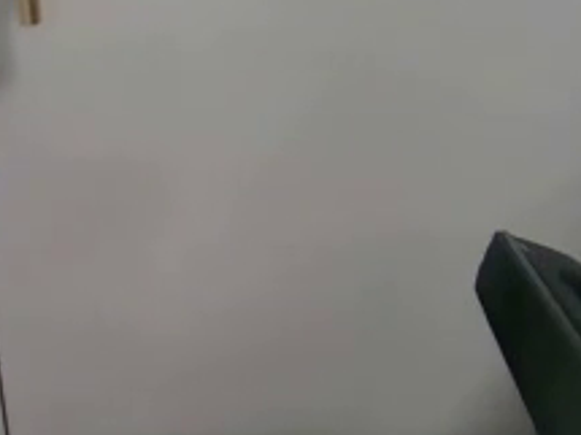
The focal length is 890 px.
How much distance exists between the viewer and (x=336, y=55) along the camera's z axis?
18.87 inches

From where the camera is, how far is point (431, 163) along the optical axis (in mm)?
538

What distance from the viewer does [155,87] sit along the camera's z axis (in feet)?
1.512

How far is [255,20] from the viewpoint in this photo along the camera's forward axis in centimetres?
45.5

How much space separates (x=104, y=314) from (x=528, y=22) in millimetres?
285

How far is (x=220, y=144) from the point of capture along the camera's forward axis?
19.43 inches

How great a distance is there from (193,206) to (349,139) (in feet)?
0.307

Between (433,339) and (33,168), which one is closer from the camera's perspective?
(33,168)

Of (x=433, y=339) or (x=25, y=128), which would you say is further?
(x=433, y=339)

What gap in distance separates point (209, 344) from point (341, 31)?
0.223 metres

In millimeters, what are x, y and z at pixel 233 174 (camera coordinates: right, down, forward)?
(-34, -24, 507)

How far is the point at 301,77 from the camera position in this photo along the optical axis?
481mm

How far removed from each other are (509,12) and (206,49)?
0.154 meters

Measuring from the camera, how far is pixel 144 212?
507 mm

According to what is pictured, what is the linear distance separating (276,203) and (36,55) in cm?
16.6

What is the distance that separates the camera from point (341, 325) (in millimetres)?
603

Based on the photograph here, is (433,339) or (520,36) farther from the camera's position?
(433,339)

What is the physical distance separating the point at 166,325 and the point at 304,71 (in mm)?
187

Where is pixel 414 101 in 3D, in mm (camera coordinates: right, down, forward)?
(62, -61, 510)

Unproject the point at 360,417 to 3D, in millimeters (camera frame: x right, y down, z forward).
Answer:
(49, 148, 669)

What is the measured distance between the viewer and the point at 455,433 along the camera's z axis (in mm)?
705
